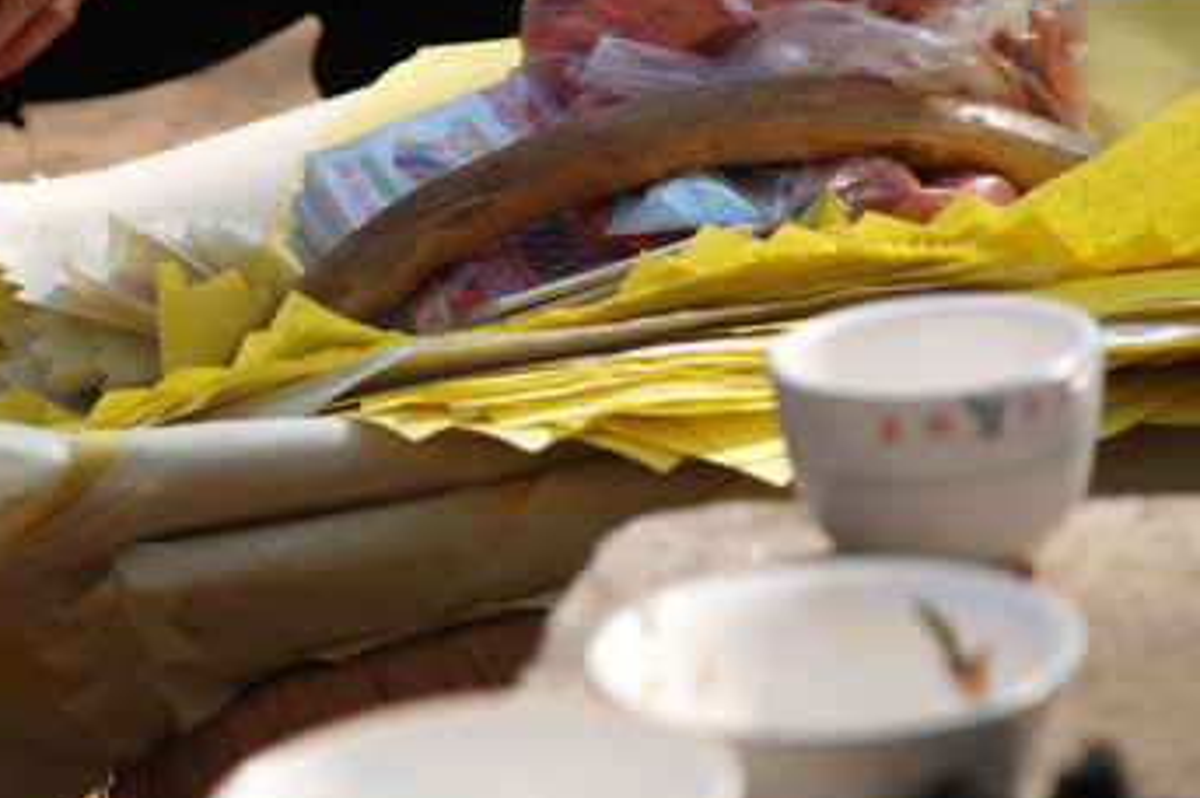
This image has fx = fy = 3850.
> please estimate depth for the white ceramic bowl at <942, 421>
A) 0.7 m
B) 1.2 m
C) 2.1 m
B) 1.2 m
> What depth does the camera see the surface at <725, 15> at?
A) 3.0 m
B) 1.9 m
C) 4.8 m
B) 1.9 m
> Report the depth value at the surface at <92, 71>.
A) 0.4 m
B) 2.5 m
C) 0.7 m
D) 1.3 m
B) 2.5 m
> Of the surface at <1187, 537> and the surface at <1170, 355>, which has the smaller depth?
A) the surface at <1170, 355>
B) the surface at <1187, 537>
B) the surface at <1187, 537>
